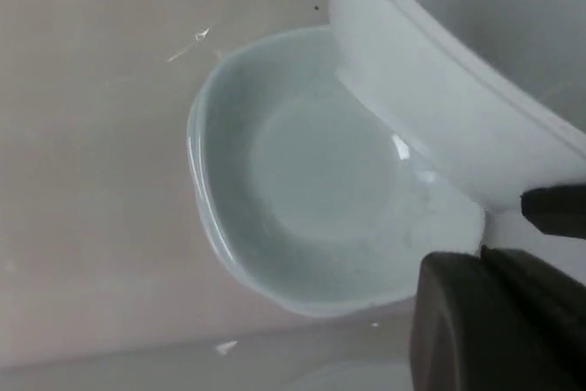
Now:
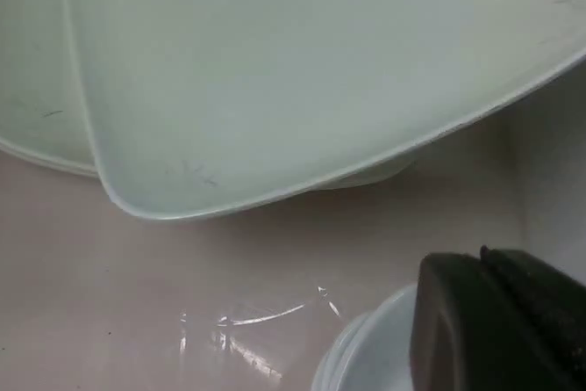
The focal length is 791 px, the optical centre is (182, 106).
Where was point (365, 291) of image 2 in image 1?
[238, 26]
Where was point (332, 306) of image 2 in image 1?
[207, 46]
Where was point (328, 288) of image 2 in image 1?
[205, 31]
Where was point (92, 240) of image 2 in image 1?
out of view
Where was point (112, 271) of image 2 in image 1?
out of view
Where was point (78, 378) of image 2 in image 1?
out of view
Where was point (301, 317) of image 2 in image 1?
[179, 62]
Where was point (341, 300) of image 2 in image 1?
[216, 38]
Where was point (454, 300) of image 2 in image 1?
on the gripper
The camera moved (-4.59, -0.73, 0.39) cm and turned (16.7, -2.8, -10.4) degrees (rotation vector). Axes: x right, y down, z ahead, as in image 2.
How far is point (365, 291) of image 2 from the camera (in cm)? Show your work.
Match in image 1: (238, 26)
Lens distortion: small
Without the rotation = (238, 26) rotated by (-16.7, 2.8, 10.4) degrees = (271, 273)
Shift in x = 271 − 365 = -94 px
Pixels from centre = 271 − 182 = 89 px
Depth = (focal length × move right − pixels from centre × move ahead) ÷ shift = (791 × (-4.59) − 89 × 0.39) ÷ (-94) = (-3630.69 − 34.71) ÷ (-94) = -3665.4 ÷ (-94) = 39.0 cm
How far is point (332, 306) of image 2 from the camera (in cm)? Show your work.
Match in image 1: (207, 46)
Lens distortion: small
Without the rotation = (207, 46) rotated by (-16.7, 2.8, 10.4) degrees = (236, 288)
Shift in x = 236 − 332 = -96 px
Pixels from centre = 236 − 182 = 54 px
Depth = (focal length × move right − pixels from centre × move ahead) ÷ shift = (791 × (-4.59) − 54 × 0.39) ÷ (-96) = (-3630.69 − 21.06) ÷ (-96) = -3651.75 ÷ (-96) = 38.0 cm
